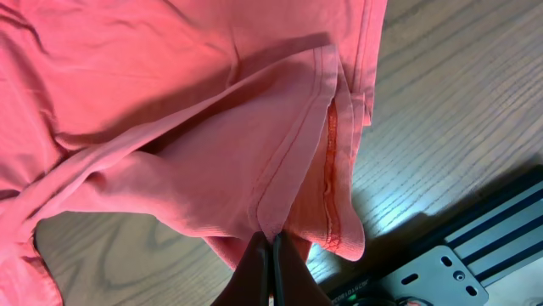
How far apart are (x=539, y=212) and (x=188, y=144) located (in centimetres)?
30.7

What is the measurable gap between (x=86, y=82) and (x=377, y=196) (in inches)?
12.75

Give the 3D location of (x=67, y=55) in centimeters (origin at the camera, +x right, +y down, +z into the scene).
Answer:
(-21.2, -10.1, 28.6)

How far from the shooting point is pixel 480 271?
0.785ft

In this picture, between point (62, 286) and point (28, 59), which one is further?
point (62, 286)

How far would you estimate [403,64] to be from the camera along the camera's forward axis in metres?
0.237

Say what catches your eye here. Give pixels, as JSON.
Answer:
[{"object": "hem", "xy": [280, 195]}]

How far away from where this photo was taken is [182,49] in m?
0.267

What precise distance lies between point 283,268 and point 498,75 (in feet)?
0.861

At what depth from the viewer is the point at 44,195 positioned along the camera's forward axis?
1.048 feet

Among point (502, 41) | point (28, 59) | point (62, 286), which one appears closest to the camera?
point (502, 41)

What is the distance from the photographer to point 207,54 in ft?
0.870

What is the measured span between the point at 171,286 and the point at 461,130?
350 millimetres

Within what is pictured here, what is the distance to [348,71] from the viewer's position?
0.241 meters

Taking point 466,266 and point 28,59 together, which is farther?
point 28,59

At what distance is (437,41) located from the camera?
22.9 cm

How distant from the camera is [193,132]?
0.267 m

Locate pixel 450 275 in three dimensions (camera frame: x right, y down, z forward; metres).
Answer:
(0.160, 0.109, 0.241)
